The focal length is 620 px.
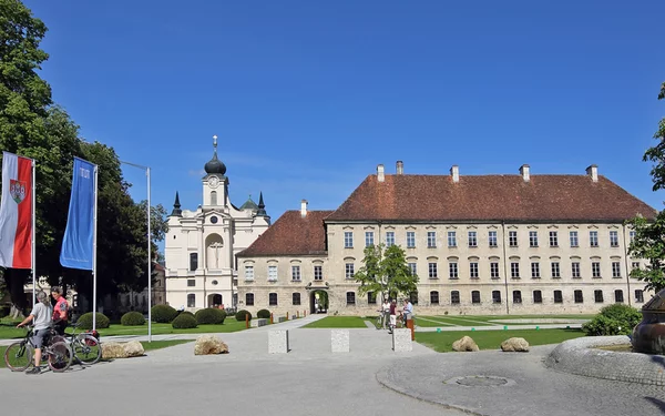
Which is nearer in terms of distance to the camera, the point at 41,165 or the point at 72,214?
the point at 72,214

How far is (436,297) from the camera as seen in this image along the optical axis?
56375 mm

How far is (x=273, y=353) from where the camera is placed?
61.8 ft

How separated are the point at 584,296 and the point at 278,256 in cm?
2898

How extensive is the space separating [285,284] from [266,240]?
5139mm

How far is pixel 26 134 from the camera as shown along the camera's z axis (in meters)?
32.5

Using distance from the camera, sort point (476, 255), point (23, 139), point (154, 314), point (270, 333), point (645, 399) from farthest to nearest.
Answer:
point (476, 255) > point (154, 314) > point (23, 139) > point (270, 333) > point (645, 399)

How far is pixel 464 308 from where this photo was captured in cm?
5616

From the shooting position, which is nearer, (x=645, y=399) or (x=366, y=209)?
(x=645, y=399)

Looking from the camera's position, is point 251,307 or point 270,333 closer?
point 270,333

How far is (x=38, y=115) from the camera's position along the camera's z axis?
110ft

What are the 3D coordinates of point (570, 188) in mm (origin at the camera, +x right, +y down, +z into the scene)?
(23160, -1944, 60344)

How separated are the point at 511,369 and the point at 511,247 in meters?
45.8

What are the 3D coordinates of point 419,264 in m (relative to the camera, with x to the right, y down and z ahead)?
(8.01, 5.20, 57.00)

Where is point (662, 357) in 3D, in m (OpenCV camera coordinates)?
(5.71, 2.59, 10.72)

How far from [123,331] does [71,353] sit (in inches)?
765

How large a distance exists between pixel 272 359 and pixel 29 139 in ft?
73.9

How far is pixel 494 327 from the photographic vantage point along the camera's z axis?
31.1 meters

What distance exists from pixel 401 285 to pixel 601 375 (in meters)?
31.0

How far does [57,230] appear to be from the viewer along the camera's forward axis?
39.7m

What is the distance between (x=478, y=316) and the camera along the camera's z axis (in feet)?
167

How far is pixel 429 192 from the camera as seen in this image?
195 feet

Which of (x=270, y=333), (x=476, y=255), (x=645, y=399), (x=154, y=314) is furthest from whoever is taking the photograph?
(x=476, y=255)
